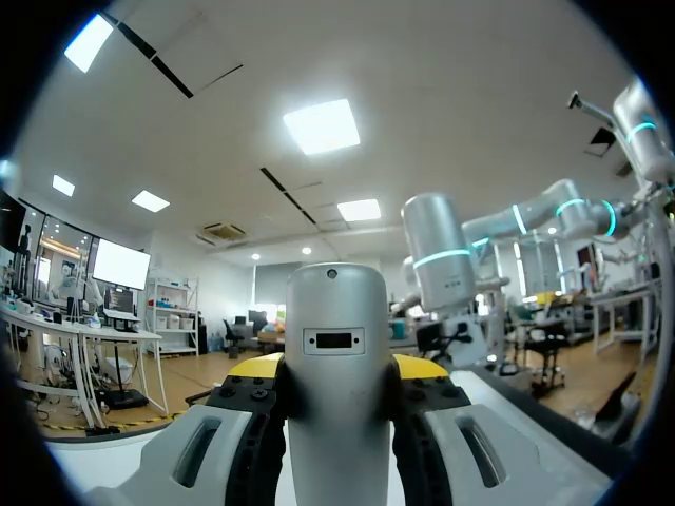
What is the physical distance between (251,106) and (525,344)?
3.772m

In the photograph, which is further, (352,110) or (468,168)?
(468,168)

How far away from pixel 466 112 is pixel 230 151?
2.476m

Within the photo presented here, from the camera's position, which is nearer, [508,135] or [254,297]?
[508,135]

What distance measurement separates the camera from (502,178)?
2455mm

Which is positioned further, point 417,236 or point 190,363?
point 190,363

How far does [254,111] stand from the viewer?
1570 millimetres

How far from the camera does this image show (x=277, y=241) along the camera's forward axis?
4555 millimetres

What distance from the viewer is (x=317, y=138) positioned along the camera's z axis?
192.7 cm

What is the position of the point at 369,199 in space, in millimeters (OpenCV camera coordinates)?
(404, -919, 3259)

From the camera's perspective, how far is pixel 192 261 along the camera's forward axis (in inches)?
172.56

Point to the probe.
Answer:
[339,347]

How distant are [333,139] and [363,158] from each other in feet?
1.694

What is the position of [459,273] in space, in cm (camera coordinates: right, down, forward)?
(17.2, 1.9, 29.9)

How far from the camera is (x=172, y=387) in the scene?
1.759m

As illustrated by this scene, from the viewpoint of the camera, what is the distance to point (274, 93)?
1422mm

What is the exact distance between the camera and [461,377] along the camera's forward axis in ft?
1.773

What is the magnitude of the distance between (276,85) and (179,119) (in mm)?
1045
